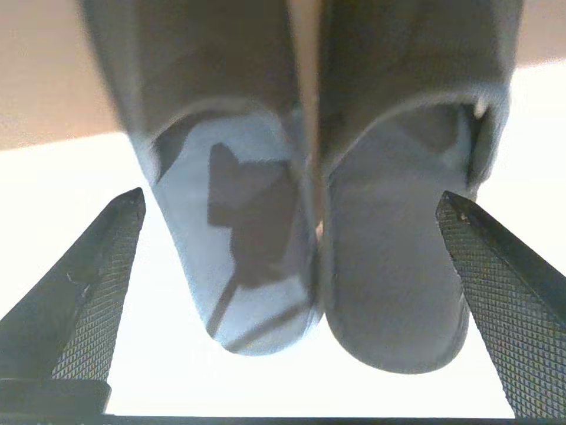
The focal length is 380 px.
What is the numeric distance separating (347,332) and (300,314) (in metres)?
0.027

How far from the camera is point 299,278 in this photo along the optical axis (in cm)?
20.6

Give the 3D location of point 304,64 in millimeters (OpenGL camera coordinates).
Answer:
(12, 81, -210)

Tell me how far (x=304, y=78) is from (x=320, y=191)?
6.3cm

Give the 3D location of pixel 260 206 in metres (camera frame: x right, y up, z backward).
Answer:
(-0.012, 0.003, -0.206)

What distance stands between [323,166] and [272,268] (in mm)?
64

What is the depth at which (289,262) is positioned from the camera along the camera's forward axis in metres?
0.206

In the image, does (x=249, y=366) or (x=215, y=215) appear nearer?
(x=215, y=215)

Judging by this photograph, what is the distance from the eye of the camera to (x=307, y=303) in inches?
8.16

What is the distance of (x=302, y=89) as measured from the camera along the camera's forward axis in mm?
213

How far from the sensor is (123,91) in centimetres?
19.4

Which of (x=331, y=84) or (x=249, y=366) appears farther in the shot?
(x=249, y=366)

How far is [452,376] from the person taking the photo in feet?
1.029

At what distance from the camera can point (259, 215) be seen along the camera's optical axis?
20.6cm

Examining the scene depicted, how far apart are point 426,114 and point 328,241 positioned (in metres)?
0.085

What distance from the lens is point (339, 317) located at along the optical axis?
197 millimetres
